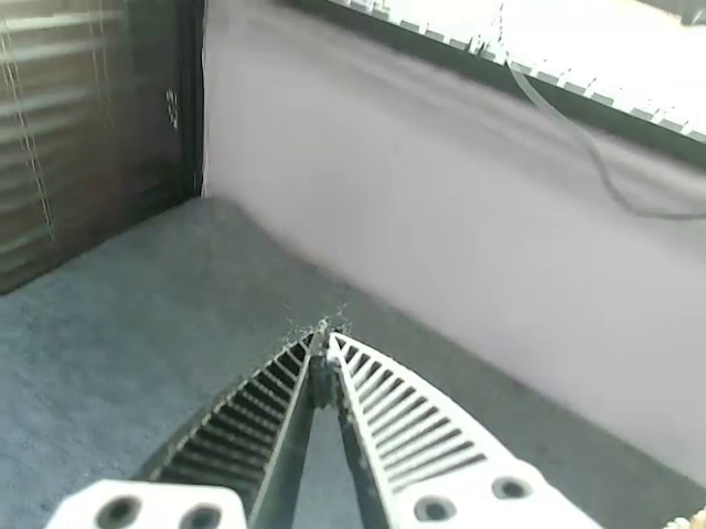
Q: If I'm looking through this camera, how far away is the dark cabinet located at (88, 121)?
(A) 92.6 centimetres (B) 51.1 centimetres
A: B
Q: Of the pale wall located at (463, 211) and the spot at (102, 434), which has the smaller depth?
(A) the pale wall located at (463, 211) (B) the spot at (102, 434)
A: B
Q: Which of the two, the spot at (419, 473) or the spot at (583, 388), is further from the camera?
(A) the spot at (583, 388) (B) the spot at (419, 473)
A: A
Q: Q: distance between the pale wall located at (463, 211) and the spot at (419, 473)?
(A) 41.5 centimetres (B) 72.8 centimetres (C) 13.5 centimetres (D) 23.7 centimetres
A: A
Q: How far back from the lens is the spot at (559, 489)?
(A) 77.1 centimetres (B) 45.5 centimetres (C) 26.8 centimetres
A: B
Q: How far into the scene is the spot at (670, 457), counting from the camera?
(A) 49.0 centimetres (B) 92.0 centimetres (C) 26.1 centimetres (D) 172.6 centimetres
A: A
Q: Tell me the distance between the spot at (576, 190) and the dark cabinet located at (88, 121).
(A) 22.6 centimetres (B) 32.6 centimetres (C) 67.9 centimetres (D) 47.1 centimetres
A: D
